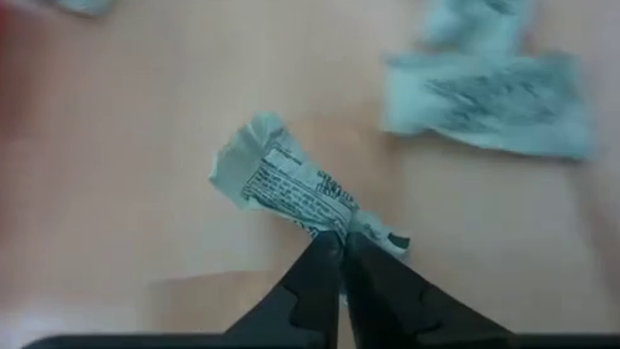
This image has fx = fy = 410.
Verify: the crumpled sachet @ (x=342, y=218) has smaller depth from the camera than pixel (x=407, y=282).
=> no
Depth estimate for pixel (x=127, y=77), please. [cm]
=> Approximately 15.7 centimeters.
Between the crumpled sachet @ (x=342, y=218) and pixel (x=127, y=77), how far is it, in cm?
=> Straight line: 10.5 centimeters.
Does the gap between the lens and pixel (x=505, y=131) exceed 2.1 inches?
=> yes
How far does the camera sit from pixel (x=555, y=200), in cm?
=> It's 11.1 centimeters away.
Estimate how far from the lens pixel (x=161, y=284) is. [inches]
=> Roughly 5.0 inches from the viewpoint.
